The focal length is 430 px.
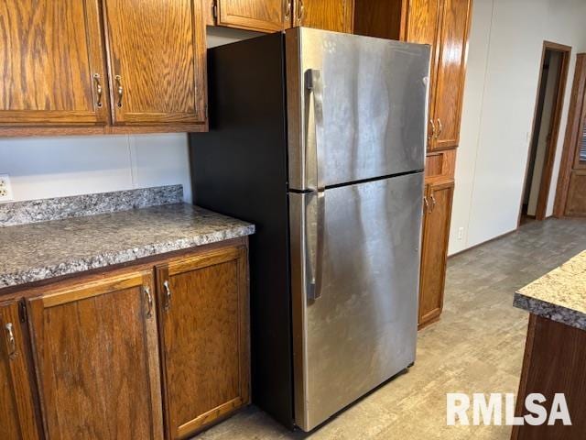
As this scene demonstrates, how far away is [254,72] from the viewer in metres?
1.63

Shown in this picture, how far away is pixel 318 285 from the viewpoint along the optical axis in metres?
1.65

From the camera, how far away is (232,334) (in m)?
1.81

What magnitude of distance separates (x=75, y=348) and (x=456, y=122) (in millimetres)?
2207

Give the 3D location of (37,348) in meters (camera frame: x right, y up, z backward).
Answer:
(-0.79, -0.40, -1.33)

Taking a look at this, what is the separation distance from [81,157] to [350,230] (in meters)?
1.21

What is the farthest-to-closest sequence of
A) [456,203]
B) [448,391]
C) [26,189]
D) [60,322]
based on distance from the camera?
1. [456,203]
2. [448,391]
3. [26,189]
4. [60,322]

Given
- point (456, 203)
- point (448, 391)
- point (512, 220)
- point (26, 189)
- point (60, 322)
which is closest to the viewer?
point (60, 322)

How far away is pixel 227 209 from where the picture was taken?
192 centimetres

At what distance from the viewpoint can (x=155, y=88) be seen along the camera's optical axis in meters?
1.69

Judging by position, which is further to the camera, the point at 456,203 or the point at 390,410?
the point at 456,203

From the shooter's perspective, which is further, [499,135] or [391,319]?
[499,135]

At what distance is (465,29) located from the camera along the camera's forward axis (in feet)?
7.79

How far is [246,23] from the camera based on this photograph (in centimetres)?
186

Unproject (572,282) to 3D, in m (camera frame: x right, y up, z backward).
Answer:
(0.72, -0.16, -1.10)

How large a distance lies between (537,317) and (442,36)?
1.71m

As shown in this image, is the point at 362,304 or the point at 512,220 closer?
the point at 362,304

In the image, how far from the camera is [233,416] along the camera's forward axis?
197 centimetres

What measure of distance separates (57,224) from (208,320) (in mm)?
745

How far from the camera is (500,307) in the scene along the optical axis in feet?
9.94

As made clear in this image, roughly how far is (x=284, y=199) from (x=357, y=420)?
1.08 meters

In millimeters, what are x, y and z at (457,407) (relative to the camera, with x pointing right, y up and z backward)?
(771, -878, -2014)

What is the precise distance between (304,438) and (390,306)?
2.28 ft
